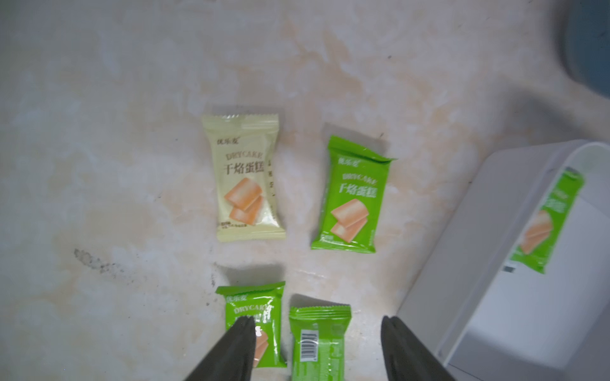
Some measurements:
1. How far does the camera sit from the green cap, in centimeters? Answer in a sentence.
I'd need a view that shows the green cap, and this one doesn't.
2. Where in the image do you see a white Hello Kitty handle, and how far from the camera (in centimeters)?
I don't see the white Hello Kitty handle anywhere in the frame.
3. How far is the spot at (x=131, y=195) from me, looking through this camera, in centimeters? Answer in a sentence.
I'd estimate 16.6 centimetres.
